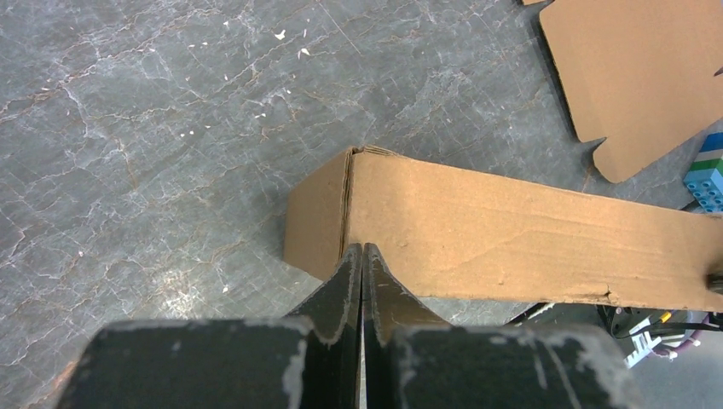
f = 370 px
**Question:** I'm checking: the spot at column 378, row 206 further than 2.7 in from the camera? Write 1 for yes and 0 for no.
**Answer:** 1

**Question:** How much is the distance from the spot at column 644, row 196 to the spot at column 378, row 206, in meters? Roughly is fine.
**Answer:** 0.48 m

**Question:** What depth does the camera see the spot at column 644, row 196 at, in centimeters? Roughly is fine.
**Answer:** 48 cm

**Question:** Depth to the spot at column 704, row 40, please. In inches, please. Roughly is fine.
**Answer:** 21 in

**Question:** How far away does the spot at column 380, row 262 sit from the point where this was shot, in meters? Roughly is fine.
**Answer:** 0.12 m

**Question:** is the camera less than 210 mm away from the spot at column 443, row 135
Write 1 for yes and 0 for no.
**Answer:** 0

